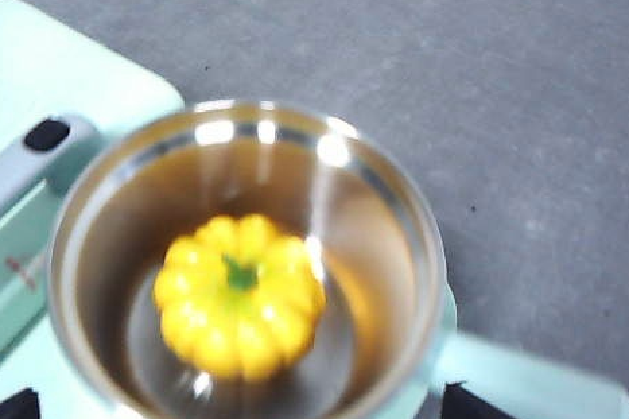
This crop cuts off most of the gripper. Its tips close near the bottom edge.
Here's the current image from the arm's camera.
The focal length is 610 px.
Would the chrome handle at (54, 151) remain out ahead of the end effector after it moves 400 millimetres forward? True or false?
False
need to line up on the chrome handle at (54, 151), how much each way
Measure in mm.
left: 85, up: 18
